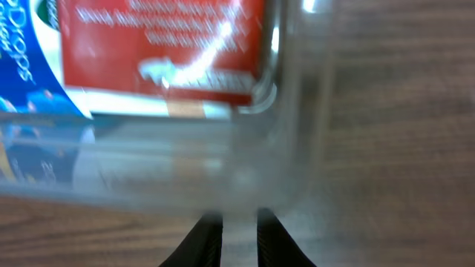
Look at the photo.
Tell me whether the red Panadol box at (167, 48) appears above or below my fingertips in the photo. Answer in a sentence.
In the photo, the red Panadol box at (167, 48) is above the fingertips.

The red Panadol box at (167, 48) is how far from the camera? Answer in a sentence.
The camera is 11.6 cm from the red Panadol box.

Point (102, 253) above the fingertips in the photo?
No.

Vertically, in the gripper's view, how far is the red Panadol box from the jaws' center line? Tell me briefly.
A correction of 6.0 cm up.

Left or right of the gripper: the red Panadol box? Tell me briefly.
left

